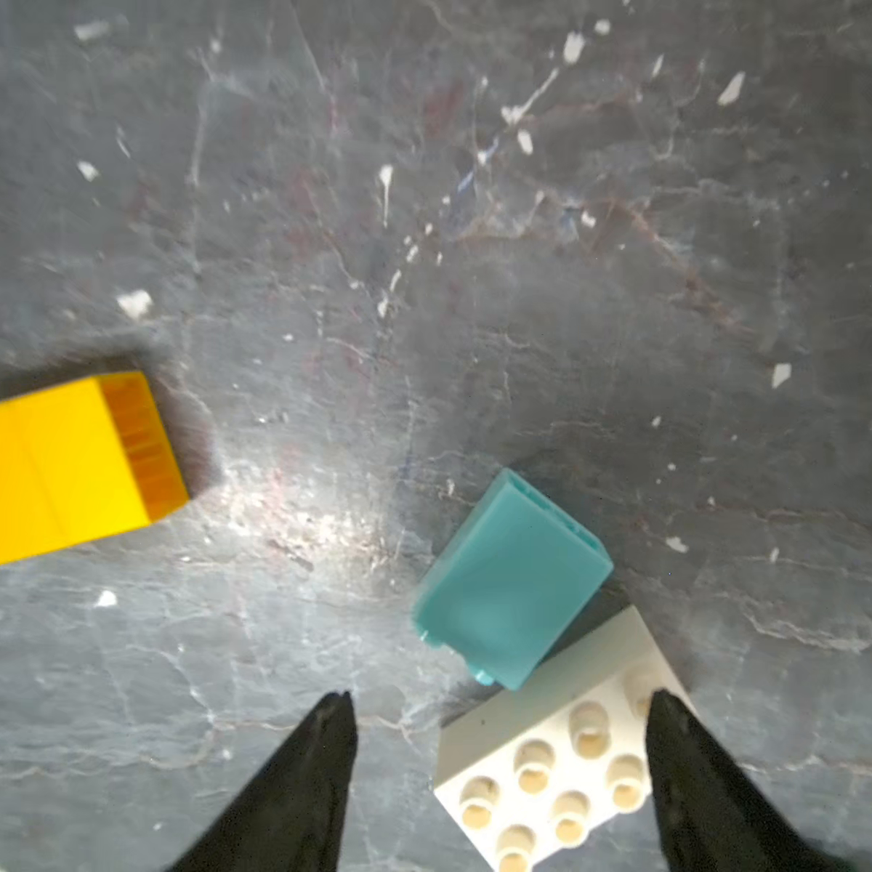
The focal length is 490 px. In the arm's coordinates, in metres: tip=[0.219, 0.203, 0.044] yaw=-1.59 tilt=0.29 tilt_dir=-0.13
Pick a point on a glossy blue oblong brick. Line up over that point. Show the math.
Glossy blue oblong brick: at (520, 570)
Spot straight below the gripper: (507, 650)
Gap right in the picture: about 0.003 m
Gap up in the picture: about 0.019 m
Picture right, in the arm's axes = (cos(yaw), sin(yaw)) = (cos(-1.59), sin(-1.59)) = (-0.019, -1.000)
Picture up, in the arm's axes = (-sin(yaw), cos(yaw)) = (1.000, -0.019)
Move = gap right * picture right + gap up * picture up = 0.003 * (-0.019, -1.000) + 0.019 * (1.000, -0.019) = (0.019, -0.003) m
New position = tip + move = (0.219, 0.203) + (0.019, -0.003) = (0.238, 0.200) m
Distance to move = sqrt(0.019^2 + (-0.003)^2) = 0.019 m
Lined up already (within 0.02 m)? 0.019 < 0.02, so yes
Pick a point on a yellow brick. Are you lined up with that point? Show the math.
Yellow brick: at (60, 470)
Spot straight below the gripper: (507, 650)
Gap right in the picture: about -0.097 m
Gap up in the picture: about 0.041 m
Picture right, in the arm's axes = (cos(yaw), sin(yaw)) = (cos(-1.59), sin(-1.59)) = (-0.019, -1.000)
Picture up, in the arm's axes = (-sin(yaw), cos(yaw)) = (1.000, -0.019)
Move = gap right * picture right + gap up * picture up = -0.097 * (-0.019, -1.000) + 0.041 * (1.000, -0.019) = (0.043, 0.096) m
New position = tip + move = (0.219, 0.203) + (0.043, 0.096) = (0.262, 0.299) m
Distance to move = sqrt(0.043^2 + 0.096^2) = 0.105 m
Lined up (within 0.02 m)? 0.105 >= 0.02, so no
